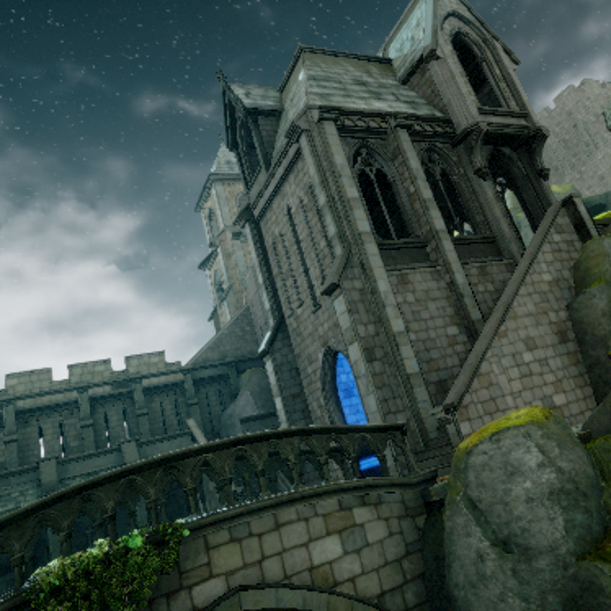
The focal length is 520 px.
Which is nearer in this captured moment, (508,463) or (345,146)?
(508,463)

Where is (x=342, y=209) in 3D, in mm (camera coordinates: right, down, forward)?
(1242, -3177, 16933)

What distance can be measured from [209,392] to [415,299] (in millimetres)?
18966

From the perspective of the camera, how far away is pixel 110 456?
2625 cm

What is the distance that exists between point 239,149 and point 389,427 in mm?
17522

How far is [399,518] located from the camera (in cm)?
1082

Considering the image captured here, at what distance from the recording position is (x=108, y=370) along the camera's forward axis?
100 feet

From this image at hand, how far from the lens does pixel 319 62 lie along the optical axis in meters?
22.9

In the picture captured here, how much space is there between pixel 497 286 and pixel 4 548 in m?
16.1

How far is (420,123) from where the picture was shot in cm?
2048

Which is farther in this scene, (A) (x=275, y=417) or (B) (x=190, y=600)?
(A) (x=275, y=417)

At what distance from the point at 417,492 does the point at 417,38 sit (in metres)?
20.4

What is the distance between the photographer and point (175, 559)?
346 inches

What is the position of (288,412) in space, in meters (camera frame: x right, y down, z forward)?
(-0.62, 4.16, 21.01)

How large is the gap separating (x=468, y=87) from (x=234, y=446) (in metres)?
18.5

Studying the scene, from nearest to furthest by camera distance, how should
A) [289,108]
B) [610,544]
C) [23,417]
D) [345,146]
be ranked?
1. [610,544]
2. [345,146]
3. [289,108]
4. [23,417]

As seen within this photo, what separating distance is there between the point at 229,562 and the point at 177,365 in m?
23.7

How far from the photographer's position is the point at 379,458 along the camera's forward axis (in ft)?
37.2

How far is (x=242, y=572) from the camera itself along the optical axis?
9.35 m

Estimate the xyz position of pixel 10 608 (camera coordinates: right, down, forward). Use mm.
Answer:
(-4166, 4272, 7902)

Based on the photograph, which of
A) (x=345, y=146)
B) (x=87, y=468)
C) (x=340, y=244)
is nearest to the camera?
(x=340, y=244)

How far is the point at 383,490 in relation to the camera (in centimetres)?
1081
